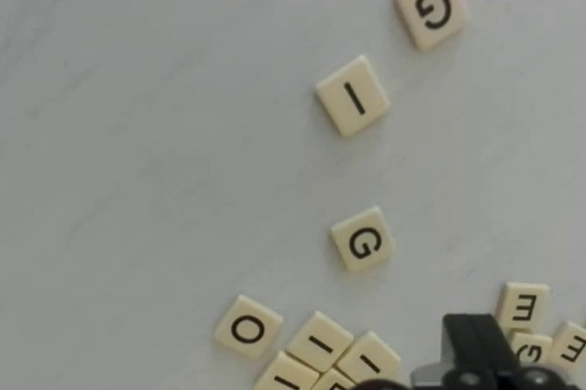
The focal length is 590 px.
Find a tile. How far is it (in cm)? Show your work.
Location: (351, 94)
Opposite edges: (337, 70), (370, 123)
Size in the image = √((370 - 337)² + (123 - 70)²) = 62 px
Real size ≈ 1.9 cm
Depth = focal length · real size / size in the image = 590 · 1.9 / 62 = 18.1 cm
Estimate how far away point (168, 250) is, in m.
0.190
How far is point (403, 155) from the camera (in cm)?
19.8
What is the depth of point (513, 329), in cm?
23.5
